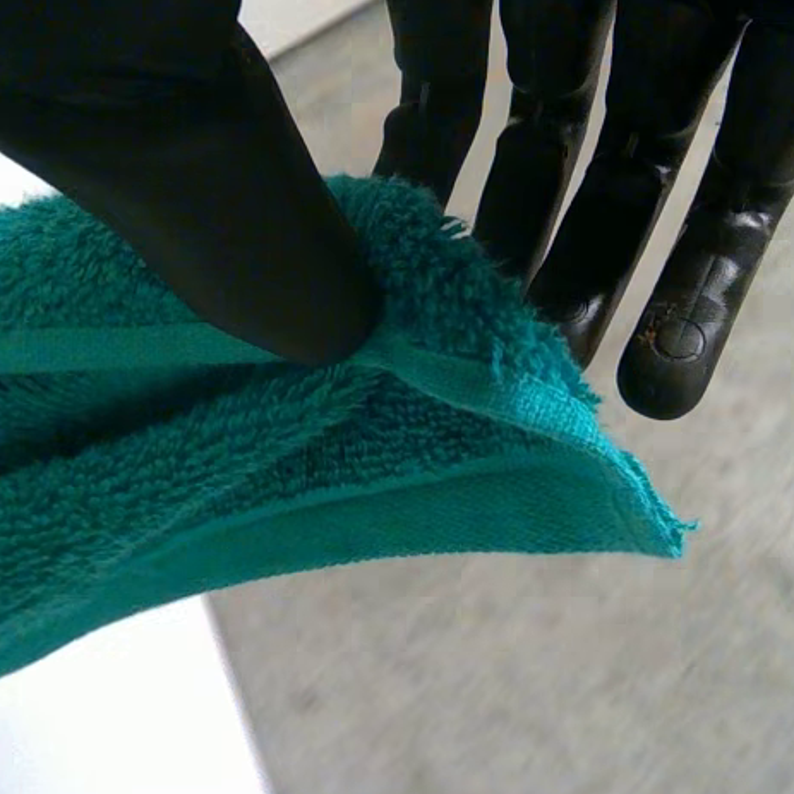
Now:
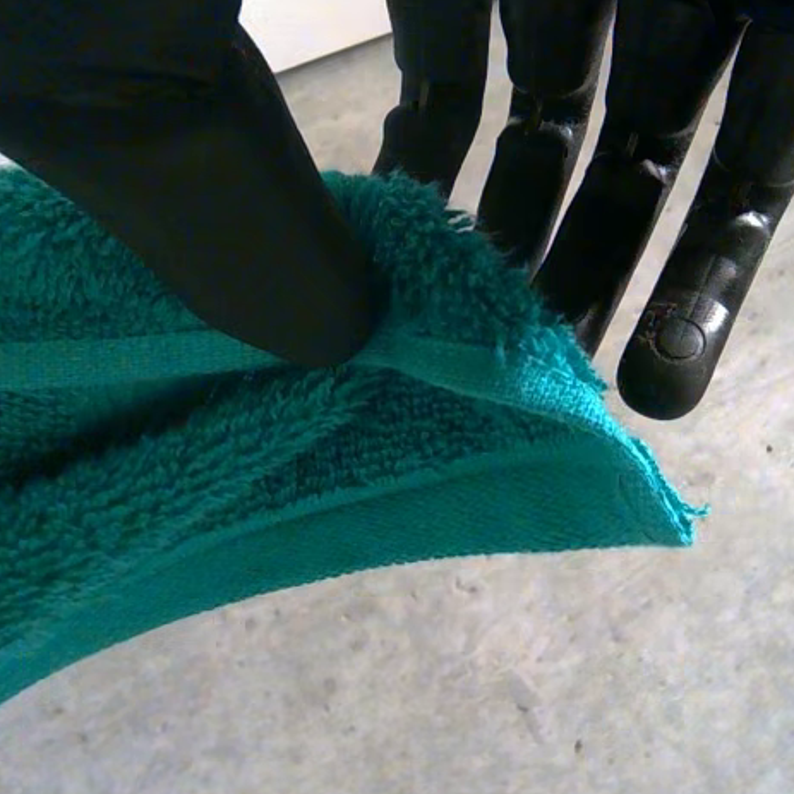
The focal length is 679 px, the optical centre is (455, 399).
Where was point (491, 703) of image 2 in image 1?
[750, 580]
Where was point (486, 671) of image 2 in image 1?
[743, 547]
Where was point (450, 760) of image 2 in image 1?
[707, 632]
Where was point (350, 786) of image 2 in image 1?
[606, 650]
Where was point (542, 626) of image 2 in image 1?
out of view
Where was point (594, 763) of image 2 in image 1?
out of view
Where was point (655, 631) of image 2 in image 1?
out of view
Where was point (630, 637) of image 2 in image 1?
out of view
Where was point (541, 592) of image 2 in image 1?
out of view
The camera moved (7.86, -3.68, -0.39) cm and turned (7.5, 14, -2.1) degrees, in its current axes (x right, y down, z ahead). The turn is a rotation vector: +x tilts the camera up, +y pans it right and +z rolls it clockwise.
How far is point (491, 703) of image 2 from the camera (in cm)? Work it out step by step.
Same point in image 1: (750, 580)
Lens distortion: small
Without the rotation = (750, 580) rotated by (-7.5, -14, 2.1) degrees = (569, 670)
Shift in x = 569 - 491 = 78 px
Pixels from centre = 569 - 455 = 114 px
Depth = (focal length * move right - pixels from centre * move ahead) / shift = (679 * 7.86 - 114 * (-0.39)) / 78 = (5336.94 - (-44.46)) / 78 = 5381.4 / 78 = 69.0 cm
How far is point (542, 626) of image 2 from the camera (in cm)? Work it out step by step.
Same point in image 1: out of view, so can't triangulate
Depth by eye ~ 70.6 cm
